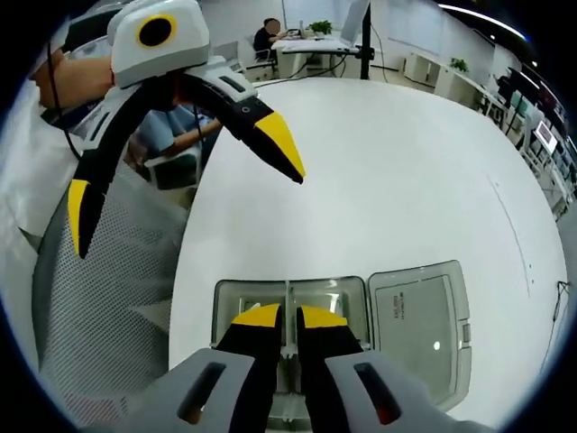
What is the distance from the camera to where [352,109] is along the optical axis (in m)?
0.354

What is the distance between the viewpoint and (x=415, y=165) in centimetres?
25.2

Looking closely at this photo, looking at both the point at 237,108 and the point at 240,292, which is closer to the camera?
the point at 237,108

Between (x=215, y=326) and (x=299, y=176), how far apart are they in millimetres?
125

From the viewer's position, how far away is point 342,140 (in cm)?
29.1

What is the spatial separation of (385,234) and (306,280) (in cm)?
11.6

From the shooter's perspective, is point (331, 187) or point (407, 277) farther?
point (331, 187)

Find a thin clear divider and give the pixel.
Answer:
(287,299)

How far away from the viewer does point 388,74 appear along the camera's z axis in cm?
284.2

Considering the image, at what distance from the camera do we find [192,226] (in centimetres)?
22.6

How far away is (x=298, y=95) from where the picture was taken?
0.411m

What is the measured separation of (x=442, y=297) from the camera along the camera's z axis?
128mm

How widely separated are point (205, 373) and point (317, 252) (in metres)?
0.162

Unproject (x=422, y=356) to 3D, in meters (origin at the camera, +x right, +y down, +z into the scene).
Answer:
(0.118, 0.120, 0.105)

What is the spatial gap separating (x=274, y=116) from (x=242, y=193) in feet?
0.479

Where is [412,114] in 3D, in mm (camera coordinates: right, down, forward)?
(310, -269, 350)

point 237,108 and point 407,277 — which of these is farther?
point 407,277

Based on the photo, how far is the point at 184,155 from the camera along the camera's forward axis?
0.632 meters
